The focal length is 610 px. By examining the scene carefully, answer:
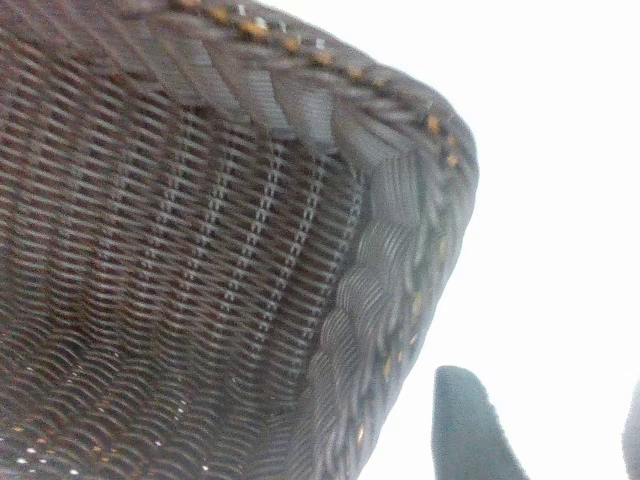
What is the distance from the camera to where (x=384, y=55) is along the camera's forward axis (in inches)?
13.40

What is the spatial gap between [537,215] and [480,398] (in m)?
0.250

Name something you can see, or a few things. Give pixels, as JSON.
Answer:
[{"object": "black basket", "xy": [200, 250]}]

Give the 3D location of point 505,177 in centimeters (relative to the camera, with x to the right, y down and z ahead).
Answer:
(10.5, -3.7, 33.7)

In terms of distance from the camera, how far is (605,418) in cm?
33.8

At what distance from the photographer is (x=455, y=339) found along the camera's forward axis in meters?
0.348

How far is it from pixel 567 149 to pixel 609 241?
0.181 ft

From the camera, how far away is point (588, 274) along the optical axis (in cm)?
33.4

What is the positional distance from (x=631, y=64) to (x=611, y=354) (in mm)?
156

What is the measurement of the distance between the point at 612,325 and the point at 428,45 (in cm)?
18.3

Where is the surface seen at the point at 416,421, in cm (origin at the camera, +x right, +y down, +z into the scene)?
(5.9, 10.3, 35.5)

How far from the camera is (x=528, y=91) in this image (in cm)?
33.3

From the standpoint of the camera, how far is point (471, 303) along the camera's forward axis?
34.5 cm

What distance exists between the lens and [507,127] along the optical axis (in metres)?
0.335

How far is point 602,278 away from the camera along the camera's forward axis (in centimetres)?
33.3
